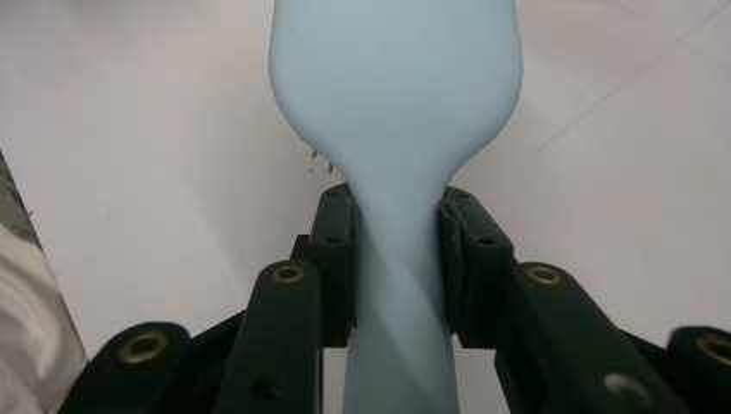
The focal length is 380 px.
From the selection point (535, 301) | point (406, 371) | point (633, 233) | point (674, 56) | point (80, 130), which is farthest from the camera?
point (674, 56)

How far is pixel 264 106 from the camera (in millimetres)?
203

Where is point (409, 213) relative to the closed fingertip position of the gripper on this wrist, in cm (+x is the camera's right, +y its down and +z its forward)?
(0.2, -0.5, -2.1)

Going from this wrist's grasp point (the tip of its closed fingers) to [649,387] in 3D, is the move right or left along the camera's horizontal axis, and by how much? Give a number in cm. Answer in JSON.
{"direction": "right", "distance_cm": 2.6}

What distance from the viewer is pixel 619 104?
0.20 m

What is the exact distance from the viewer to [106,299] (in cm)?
15.8

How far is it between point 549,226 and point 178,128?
0.626 ft

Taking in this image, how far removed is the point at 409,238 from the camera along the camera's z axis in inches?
3.55

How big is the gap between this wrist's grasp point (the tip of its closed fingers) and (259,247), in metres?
0.08

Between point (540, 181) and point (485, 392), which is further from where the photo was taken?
point (540, 181)

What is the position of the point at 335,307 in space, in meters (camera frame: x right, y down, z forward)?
(-0.006, 0.020, 0.076)

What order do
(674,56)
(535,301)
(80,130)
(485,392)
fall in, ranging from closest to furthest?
(535,301) < (485,392) < (80,130) < (674,56)

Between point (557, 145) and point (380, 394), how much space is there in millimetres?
160

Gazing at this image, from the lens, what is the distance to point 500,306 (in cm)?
7.6

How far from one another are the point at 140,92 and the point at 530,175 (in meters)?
0.21

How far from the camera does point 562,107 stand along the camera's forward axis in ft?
0.66

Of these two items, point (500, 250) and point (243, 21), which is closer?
point (500, 250)

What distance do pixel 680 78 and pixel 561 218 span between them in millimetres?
123

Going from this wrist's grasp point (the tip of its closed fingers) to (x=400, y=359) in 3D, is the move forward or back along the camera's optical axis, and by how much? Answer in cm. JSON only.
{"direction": "back", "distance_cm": 2.8}

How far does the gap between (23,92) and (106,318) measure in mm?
147

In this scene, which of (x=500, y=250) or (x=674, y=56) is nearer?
(x=500, y=250)

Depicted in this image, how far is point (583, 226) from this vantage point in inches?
6.75

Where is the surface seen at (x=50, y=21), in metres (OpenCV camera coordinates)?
(-0.195, -0.115, 0.231)

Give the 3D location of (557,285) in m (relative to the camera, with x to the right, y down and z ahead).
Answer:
(0.035, 0.014, 0.068)

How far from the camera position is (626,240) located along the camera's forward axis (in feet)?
0.55

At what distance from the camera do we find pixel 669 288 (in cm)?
15.9

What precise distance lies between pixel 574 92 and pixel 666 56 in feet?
0.22
